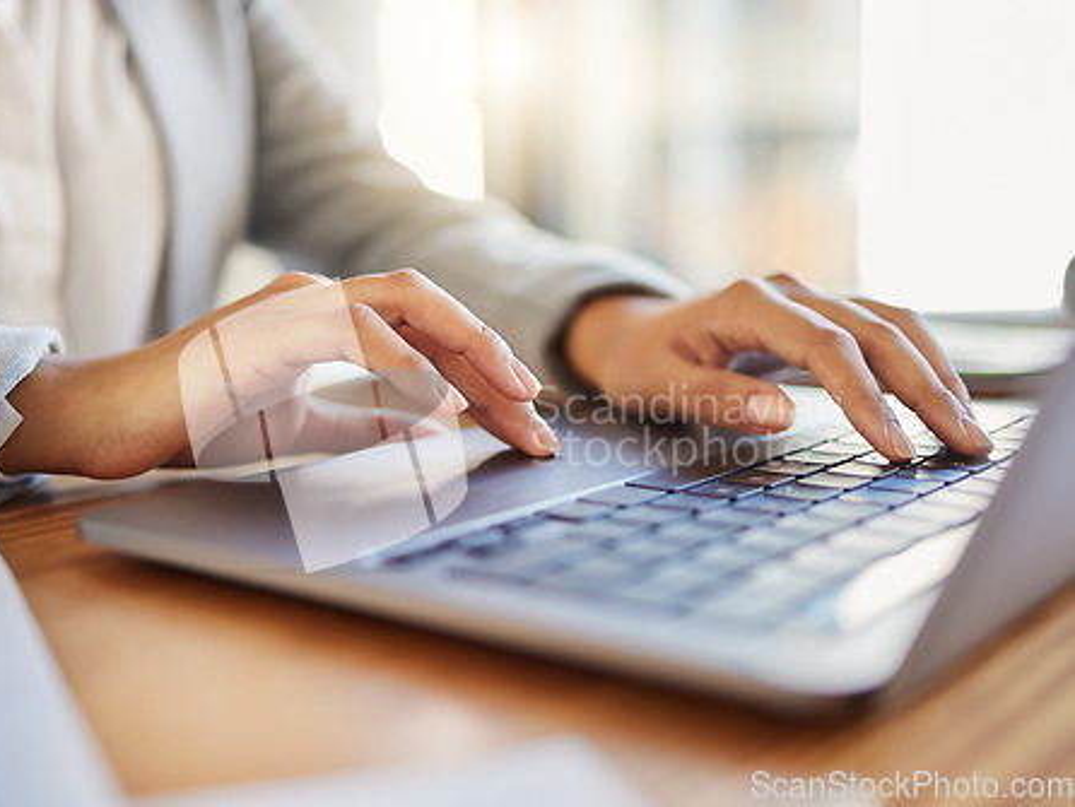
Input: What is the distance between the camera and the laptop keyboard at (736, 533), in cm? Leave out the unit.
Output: 52.4
